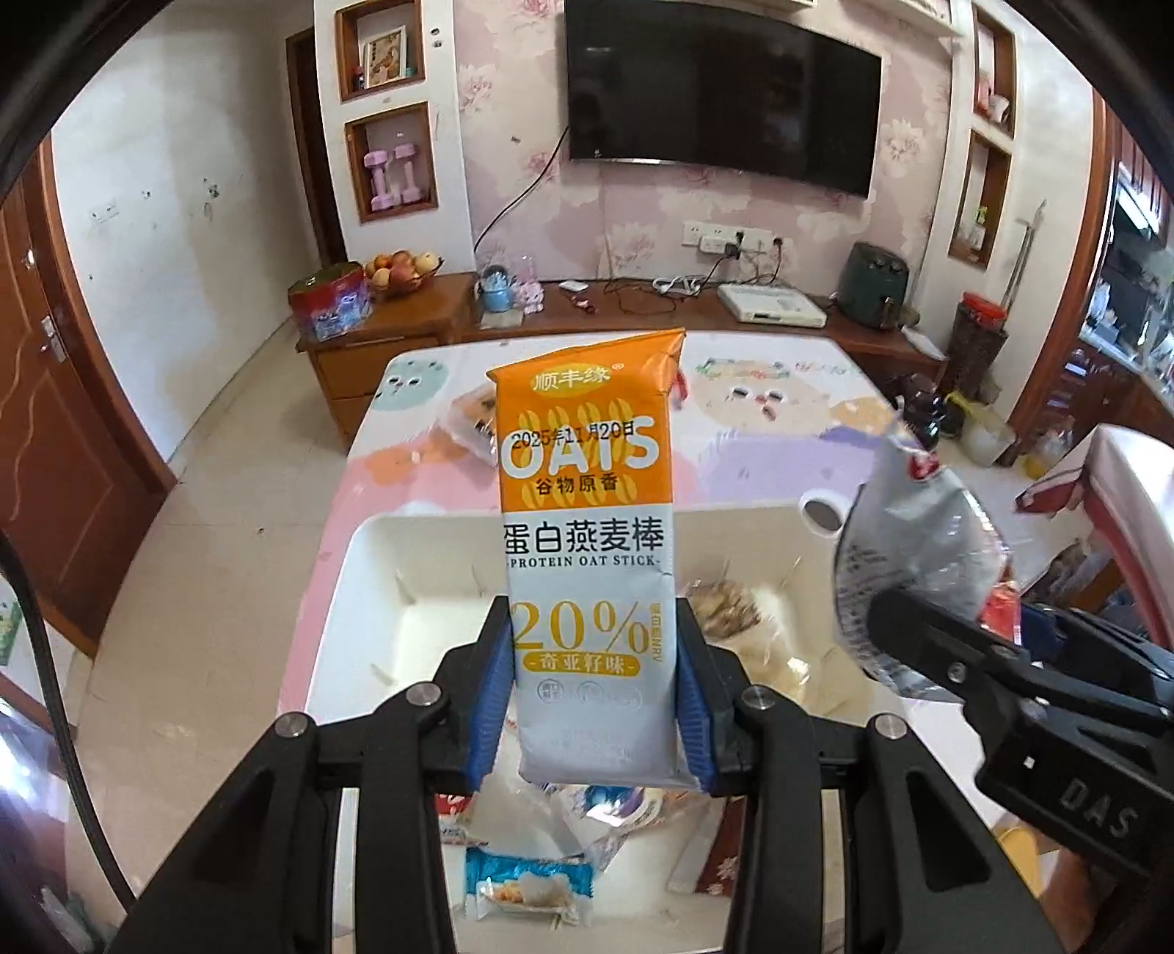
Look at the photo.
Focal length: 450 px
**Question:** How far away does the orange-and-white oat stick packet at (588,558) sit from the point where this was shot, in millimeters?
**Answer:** Looks like 103 millimeters.

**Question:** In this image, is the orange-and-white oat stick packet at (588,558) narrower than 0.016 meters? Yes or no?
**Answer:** no

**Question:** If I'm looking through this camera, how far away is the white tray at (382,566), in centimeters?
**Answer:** It's about 28.4 centimeters away.

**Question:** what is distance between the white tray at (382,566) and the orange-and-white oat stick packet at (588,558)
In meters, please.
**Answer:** About 0.230 meters.

